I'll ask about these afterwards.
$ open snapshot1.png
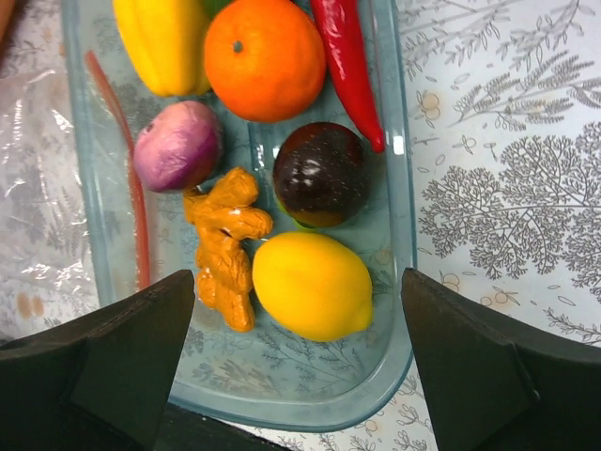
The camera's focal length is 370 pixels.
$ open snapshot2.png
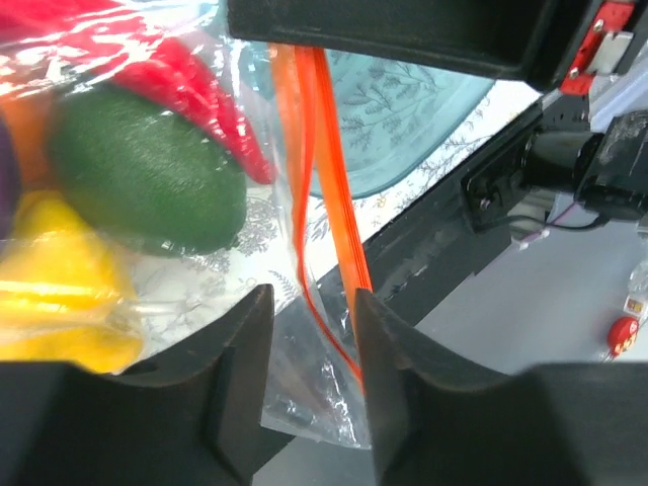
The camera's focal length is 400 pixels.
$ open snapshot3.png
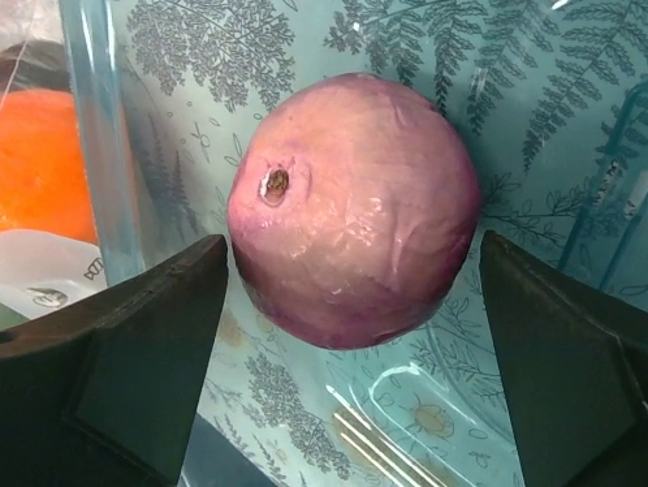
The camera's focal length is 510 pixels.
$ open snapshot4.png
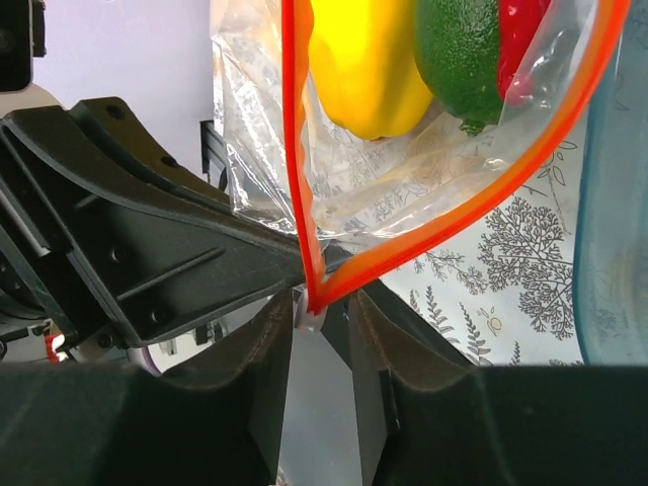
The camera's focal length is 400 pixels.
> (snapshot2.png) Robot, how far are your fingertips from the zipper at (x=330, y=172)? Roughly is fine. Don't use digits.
Forty-six millimetres.
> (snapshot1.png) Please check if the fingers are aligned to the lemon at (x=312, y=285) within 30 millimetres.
No.
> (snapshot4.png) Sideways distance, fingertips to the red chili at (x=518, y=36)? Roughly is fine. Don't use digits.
Sixty-three millimetres to the right.
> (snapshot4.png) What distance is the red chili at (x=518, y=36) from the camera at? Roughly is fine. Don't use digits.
One hundred twenty-five millimetres.
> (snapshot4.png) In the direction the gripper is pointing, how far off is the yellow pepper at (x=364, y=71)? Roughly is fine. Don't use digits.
One hundred twenty-one millimetres.
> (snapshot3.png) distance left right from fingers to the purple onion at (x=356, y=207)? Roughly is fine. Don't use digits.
One millimetre to the right.
